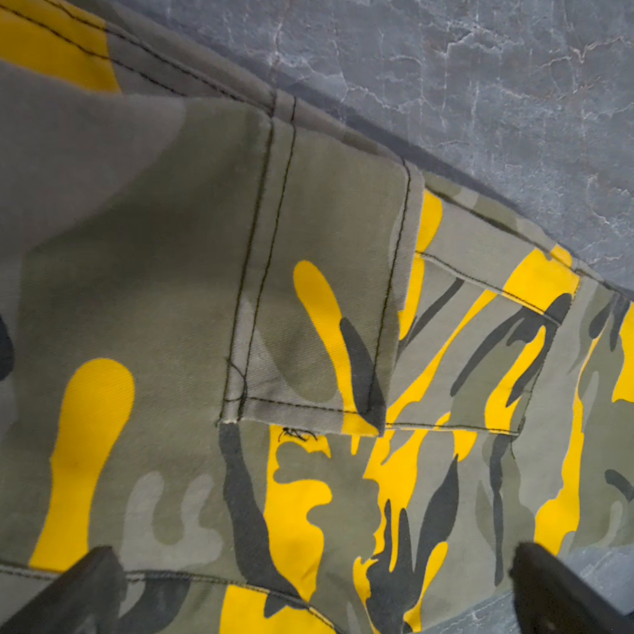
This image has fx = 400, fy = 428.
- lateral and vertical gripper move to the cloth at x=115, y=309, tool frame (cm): 5.6 to the left; 4.3 up
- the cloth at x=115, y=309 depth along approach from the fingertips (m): 0.051
